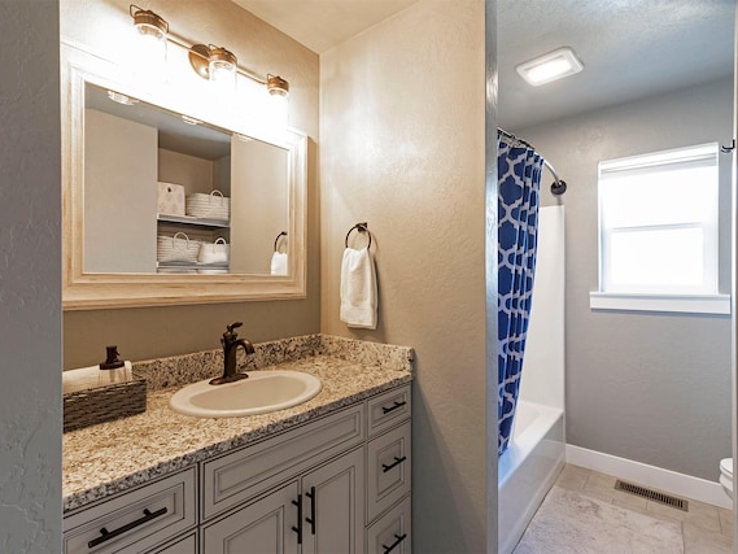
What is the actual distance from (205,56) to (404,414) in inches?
64.5

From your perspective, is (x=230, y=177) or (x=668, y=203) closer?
(x=230, y=177)

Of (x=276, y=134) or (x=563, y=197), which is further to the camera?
(x=563, y=197)

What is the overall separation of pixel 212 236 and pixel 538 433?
2.14 meters

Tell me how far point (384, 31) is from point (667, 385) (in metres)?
2.60

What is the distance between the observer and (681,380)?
90.7 inches

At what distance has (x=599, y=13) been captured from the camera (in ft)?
5.49

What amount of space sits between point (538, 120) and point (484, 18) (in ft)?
5.12

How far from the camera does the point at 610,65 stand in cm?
205

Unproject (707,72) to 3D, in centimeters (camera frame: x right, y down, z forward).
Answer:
(188, -114, 212)

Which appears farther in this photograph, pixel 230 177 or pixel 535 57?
pixel 535 57

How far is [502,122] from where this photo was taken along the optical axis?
110 inches

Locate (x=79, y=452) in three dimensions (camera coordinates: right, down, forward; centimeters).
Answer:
(-67, 41, 84)

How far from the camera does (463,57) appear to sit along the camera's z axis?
4.75ft

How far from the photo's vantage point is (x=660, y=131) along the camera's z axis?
93.5 inches

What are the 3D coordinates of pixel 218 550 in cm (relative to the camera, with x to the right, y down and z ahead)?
(-38, 68, 91)

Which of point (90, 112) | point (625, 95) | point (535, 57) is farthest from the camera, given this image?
point (625, 95)

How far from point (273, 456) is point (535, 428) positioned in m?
1.90

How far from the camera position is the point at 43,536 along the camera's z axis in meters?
0.40

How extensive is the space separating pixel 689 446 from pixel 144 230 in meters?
3.14

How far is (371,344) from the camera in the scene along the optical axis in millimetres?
1700

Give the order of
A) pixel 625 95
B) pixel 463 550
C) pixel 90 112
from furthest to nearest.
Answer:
pixel 625 95, pixel 463 550, pixel 90 112

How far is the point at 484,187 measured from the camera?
1405mm
